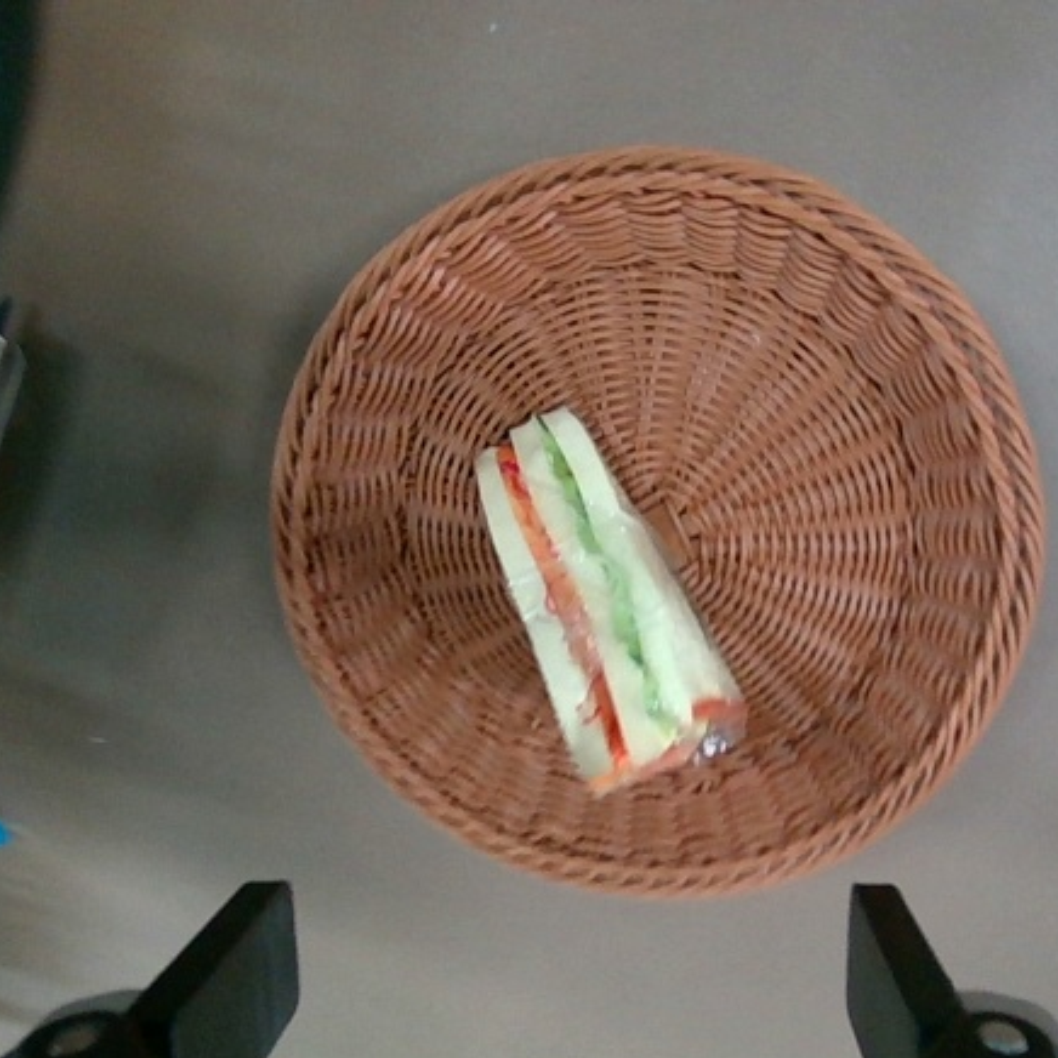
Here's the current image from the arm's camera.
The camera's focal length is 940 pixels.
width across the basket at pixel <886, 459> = 29.0cm
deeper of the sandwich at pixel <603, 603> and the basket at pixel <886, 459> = The basket
